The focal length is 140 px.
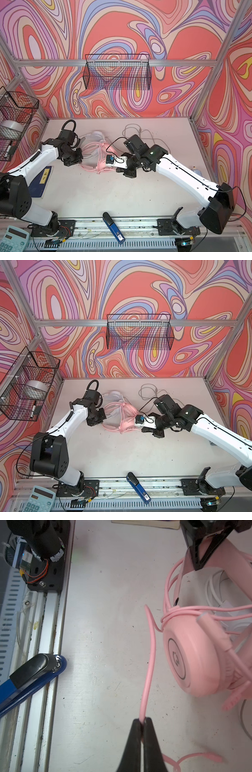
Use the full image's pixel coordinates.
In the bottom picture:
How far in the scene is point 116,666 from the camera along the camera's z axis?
1.003 feet

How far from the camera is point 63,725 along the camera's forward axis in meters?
0.29

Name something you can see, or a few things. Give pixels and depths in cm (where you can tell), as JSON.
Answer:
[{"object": "pink over-ear wired headphones", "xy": [195, 651], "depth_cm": 13.1}, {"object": "pink cable", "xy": [150, 659]}]

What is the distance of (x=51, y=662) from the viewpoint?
0.873ft

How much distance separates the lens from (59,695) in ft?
0.98

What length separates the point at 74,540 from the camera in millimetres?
379

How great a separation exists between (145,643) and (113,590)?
5.71 inches

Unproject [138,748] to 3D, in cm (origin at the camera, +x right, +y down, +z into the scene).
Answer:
(0.6, 4.6, 6.7)

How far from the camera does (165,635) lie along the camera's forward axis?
0.598ft

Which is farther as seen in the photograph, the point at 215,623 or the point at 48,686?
the point at 48,686

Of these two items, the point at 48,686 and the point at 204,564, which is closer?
the point at 204,564

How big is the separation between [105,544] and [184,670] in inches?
14.65

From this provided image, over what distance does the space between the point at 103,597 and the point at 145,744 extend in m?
0.32

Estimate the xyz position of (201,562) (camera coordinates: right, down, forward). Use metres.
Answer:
(0.132, -0.136, 0.229)

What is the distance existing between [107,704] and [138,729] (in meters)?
0.22

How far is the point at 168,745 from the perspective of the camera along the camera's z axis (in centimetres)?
26.9

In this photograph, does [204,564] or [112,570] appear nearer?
[204,564]

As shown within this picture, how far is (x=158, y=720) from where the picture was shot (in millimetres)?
279
